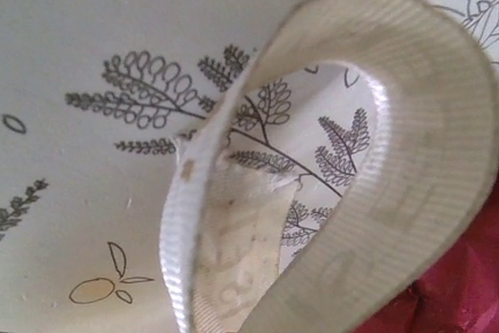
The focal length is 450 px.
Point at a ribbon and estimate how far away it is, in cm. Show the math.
Position in the image: (414, 146)
Opposite edges: (198, 131), (393, 297)
Size in the image = sqrt((393 - 198)^2 + (297 - 131)^2) = 256 px
Actual size ≈ 3.5 cm
Distance from the camera = focal length * actual size / size in the image = 450 * 3.5 / 256 = 6.2 cm
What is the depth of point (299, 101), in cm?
6.9
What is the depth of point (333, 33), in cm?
6.0
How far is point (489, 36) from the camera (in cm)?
7.9
